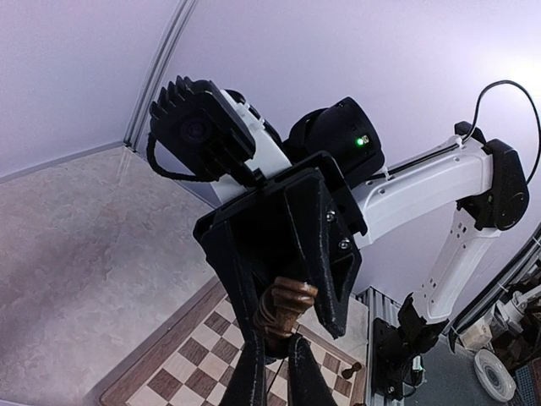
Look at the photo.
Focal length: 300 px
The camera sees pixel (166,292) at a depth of 16 inches.
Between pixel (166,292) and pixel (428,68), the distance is 25 inches.
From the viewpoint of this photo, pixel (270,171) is 7 inches away.
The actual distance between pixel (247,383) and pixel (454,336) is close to 33 inches.
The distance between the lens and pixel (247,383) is 3 inches.
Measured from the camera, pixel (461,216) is 14 inches away.
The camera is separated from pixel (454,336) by 26 inches.
